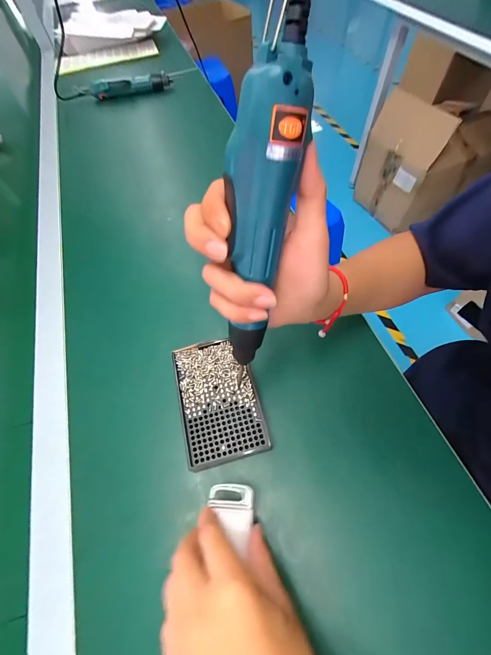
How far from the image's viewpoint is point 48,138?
2.426 feet

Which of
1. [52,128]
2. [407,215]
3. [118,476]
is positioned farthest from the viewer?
[407,215]

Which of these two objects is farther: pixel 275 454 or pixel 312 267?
pixel 275 454

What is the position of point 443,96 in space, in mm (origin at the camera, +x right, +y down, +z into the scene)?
(838, -980, 1189)

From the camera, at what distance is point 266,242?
182mm

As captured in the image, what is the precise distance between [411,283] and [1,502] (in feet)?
2.677

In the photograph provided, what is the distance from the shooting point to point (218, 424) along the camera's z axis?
1.028ft

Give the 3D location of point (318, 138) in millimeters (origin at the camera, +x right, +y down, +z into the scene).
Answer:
(455, -1182, 1756)

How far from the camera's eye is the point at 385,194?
47.38 inches

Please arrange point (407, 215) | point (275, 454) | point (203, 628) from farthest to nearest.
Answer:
point (407, 215) → point (275, 454) → point (203, 628)

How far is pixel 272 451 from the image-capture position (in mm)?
314

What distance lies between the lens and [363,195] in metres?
1.395

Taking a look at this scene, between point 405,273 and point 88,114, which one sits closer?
point 405,273

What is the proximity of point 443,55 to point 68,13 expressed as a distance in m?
1.373

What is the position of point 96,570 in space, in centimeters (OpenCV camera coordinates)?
(-14.7, 23.9, 27.6)

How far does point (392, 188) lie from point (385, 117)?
10.06 inches

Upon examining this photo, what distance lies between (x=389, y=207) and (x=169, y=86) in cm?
98.7

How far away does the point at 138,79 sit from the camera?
73.3cm

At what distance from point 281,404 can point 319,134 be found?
1965mm

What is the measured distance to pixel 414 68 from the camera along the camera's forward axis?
1124 millimetres

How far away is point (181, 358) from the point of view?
35.1 cm

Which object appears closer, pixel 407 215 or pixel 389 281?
pixel 389 281

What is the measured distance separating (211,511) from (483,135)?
1.533 metres
